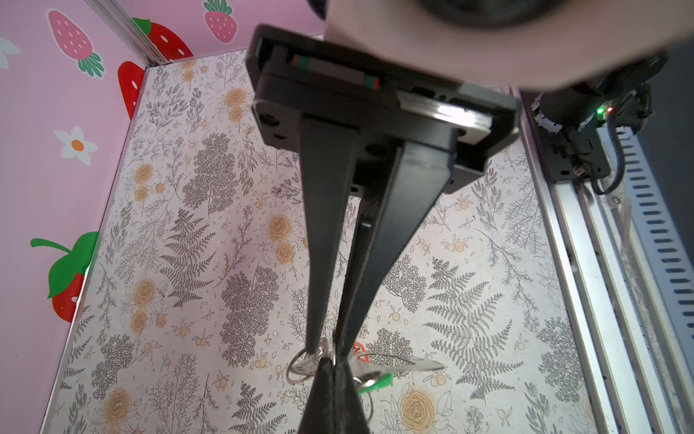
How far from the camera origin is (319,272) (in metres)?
0.089

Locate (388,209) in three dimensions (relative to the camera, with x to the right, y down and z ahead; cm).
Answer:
(1.4, -0.2, 8.6)

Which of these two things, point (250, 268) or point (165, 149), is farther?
point (165, 149)

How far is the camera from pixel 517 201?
35.2cm

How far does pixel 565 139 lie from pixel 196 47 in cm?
75.6

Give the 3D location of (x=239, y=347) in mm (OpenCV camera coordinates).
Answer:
(-152, 172, 330)

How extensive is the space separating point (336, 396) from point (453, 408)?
0.292 metres

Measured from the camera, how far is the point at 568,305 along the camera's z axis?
30.6 centimetres

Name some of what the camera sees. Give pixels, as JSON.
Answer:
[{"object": "red key", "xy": [359, 347]}]

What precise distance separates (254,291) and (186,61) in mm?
514

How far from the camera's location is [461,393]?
11.22 inches

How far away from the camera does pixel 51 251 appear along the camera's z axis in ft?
1.233

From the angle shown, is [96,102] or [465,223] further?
[96,102]

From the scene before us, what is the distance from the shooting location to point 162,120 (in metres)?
0.492

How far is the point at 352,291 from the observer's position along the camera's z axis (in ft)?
0.301

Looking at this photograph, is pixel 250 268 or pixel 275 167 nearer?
pixel 250 268

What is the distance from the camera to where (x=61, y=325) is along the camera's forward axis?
0.377m

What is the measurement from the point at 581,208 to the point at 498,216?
0.348 feet
